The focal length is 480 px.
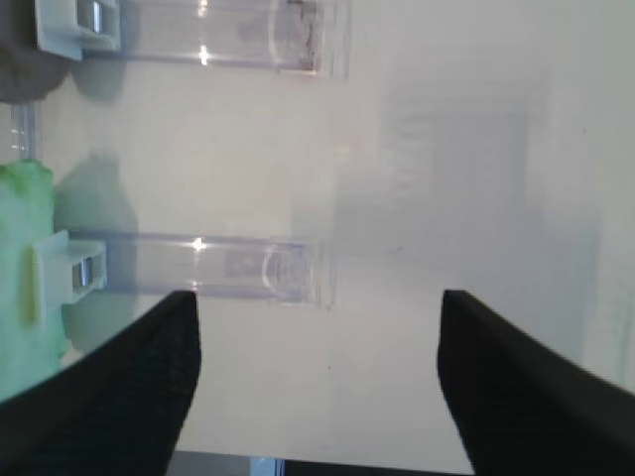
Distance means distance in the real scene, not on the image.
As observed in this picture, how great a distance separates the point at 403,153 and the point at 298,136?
5.8 cm

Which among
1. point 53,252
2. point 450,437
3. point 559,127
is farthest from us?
point 450,437

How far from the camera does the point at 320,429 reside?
0.289 meters

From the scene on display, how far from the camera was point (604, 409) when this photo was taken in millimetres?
68

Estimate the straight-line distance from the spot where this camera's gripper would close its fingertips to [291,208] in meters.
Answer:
0.151

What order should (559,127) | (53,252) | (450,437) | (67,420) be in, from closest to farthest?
(67,420)
(53,252)
(559,127)
(450,437)

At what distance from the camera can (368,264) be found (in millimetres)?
273

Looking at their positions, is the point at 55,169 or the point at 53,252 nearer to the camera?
the point at 53,252

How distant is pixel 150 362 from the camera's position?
0.090 meters

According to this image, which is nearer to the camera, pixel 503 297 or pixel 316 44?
pixel 316 44

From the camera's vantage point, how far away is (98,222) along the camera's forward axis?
27.0cm

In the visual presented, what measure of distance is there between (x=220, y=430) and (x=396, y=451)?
0.345 feet

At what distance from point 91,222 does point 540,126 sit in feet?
0.819

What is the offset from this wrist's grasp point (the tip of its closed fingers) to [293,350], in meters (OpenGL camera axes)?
(-0.015, -0.049, -0.159)

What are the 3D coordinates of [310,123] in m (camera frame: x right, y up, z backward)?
(-0.006, 0.054, -0.261)

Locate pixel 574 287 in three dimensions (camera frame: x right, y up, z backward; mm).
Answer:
(143, -36, -274)

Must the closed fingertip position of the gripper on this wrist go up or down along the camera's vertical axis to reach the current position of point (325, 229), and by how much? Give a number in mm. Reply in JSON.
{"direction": "up", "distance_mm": 21}

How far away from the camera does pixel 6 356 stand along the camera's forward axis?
0.213 m

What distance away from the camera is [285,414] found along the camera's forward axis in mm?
287

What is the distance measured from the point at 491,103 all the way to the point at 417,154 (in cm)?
4.7

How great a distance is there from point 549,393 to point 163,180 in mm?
233

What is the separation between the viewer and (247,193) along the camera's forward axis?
267 mm

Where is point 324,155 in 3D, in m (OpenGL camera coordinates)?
(0.002, 0.037, -0.264)

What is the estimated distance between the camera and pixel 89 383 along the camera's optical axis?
77 millimetres

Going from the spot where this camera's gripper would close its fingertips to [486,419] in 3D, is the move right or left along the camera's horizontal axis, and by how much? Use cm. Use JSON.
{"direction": "right", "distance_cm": 3.3}

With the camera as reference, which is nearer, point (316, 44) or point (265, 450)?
point (316, 44)

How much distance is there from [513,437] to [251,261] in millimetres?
204
